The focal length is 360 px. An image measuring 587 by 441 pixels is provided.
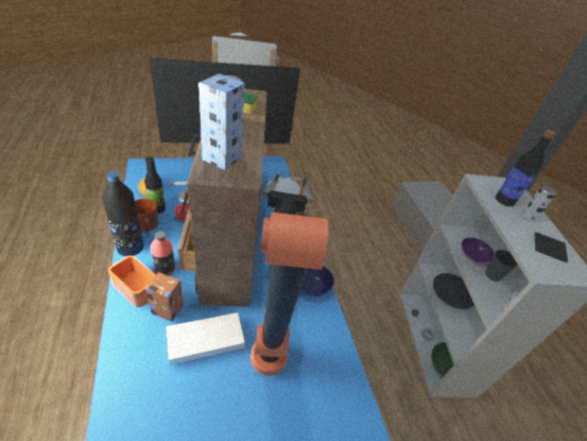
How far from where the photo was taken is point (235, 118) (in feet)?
2.680

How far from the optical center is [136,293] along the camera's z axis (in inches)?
41.81

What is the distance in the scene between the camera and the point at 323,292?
1.221 m

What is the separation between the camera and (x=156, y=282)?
103.2 centimetres

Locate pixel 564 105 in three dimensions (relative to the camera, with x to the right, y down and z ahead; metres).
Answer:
(1.065, -0.450, 1.417)

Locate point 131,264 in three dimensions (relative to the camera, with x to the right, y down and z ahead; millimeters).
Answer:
(-518, 139, 1173)

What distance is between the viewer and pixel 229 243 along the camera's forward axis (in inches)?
37.72

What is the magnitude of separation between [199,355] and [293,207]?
1.606 feet

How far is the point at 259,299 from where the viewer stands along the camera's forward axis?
1186 millimetres

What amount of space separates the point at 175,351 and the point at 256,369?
223mm

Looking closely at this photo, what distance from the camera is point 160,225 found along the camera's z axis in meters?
1.364

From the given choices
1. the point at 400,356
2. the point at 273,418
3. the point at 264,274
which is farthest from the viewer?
the point at 400,356

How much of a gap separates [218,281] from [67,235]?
4.908ft

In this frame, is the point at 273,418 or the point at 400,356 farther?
the point at 400,356

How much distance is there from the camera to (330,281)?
124.0cm

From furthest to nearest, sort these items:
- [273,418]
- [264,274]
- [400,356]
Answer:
[400,356] > [264,274] > [273,418]

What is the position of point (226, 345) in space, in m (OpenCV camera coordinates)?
(-0.186, 0.349, 1.023)

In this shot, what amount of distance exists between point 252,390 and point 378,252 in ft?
4.984

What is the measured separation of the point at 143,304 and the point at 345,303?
1.178 meters

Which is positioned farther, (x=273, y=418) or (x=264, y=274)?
(x=264, y=274)

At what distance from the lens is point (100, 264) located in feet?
6.521

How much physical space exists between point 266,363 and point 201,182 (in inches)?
20.58

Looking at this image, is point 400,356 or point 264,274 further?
point 400,356
